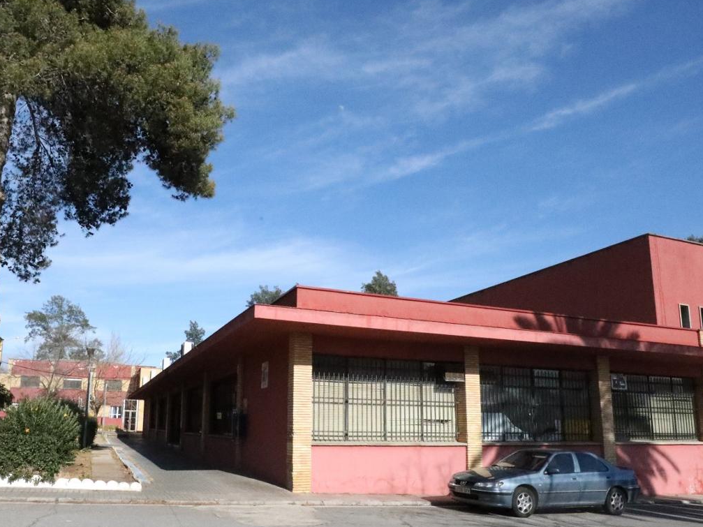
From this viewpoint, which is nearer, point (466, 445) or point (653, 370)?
point (466, 445)

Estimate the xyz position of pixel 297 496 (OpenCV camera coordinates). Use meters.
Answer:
(-1.12, 4.85, 14.88)

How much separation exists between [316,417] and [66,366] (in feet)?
224

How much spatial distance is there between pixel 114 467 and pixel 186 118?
9.53 metres

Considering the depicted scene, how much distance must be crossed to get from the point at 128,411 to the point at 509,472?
213 feet

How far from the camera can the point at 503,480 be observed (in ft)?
44.4

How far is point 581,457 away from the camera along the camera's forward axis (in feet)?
48.8

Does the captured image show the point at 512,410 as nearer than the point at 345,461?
No

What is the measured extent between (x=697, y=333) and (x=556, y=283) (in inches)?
258

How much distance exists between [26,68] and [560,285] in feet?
66.4

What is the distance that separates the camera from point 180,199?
18.4 meters

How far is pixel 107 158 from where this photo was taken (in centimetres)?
1929

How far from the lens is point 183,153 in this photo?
16.9m

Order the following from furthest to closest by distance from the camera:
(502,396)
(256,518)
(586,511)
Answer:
(502,396) → (586,511) → (256,518)

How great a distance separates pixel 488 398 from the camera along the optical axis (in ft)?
61.3

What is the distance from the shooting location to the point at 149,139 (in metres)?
17.4

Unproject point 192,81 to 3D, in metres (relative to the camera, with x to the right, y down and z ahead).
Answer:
(-3.63, -4.15, 16.33)

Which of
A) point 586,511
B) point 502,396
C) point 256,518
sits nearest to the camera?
point 256,518

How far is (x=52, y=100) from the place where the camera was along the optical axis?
17.5m

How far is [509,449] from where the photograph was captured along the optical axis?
725 inches

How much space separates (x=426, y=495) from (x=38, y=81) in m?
12.7

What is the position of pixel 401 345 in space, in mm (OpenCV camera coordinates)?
(1208, 1993, 17507)

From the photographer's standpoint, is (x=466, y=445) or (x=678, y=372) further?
(x=678, y=372)
